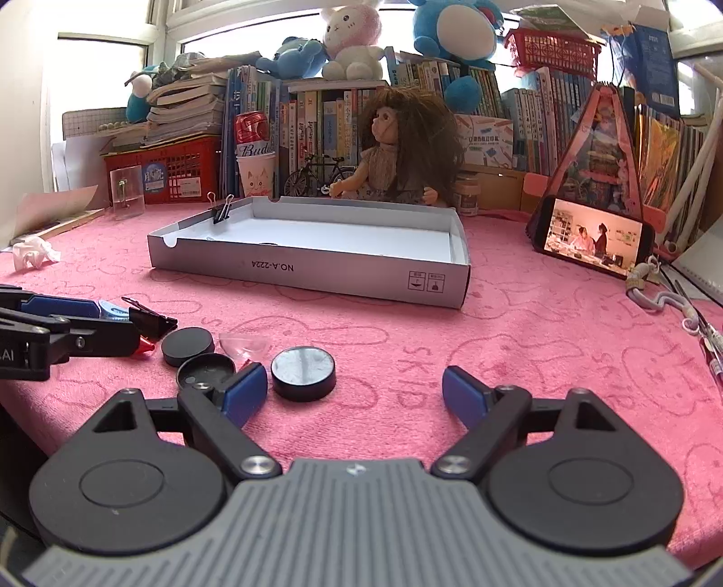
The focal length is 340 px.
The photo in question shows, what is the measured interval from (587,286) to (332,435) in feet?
1.01

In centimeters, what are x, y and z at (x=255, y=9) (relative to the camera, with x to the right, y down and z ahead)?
(-29.2, -79.2, 67.9)

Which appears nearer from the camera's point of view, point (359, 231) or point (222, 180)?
point (359, 231)

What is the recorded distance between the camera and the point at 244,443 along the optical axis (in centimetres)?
6.3

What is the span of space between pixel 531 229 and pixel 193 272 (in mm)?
430

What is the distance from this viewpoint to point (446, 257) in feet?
1.17

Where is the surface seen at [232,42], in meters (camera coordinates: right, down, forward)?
(-0.375, -0.733, 0.754)

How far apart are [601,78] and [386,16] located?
53.8 centimetres

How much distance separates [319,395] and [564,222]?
15.20 inches

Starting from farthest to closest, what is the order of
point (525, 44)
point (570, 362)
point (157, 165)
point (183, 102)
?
point (157, 165)
point (183, 102)
point (525, 44)
point (570, 362)

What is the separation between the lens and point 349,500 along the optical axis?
0.154 feet

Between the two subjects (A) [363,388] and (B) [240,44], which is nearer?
(A) [363,388]

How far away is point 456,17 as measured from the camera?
0.50m

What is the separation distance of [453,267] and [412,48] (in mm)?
590

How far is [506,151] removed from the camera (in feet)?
1.84

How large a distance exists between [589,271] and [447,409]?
0.31 meters

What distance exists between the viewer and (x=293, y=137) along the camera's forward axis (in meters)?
0.66

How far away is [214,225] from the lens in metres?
0.41

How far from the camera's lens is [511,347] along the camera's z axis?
19.8 centimetres

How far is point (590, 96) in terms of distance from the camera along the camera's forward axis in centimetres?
30.7

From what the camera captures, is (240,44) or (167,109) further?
(240,44)

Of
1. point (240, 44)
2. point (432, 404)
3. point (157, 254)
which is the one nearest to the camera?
point (432, 404)

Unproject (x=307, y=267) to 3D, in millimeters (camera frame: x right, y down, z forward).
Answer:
(-40, -16, 260)
